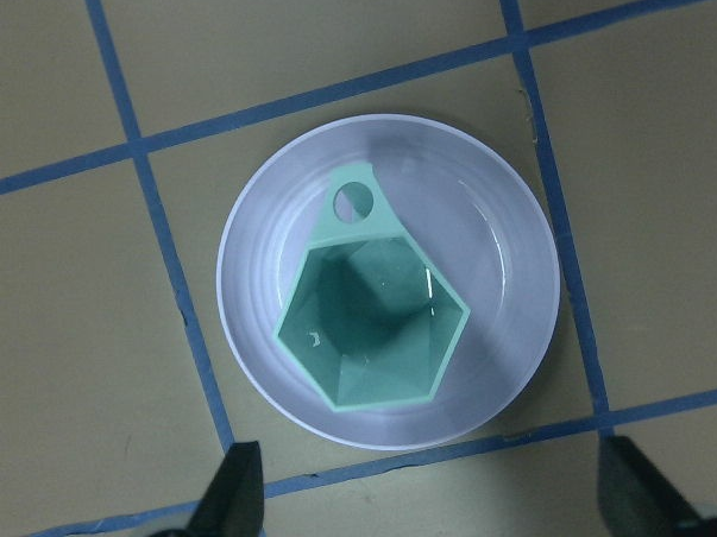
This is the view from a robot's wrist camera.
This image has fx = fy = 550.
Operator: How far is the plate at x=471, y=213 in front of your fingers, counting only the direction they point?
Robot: ~7.1 inches
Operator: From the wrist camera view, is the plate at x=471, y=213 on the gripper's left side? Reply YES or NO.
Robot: NO
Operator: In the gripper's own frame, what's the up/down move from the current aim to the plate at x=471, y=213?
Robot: up by 2.4 inches
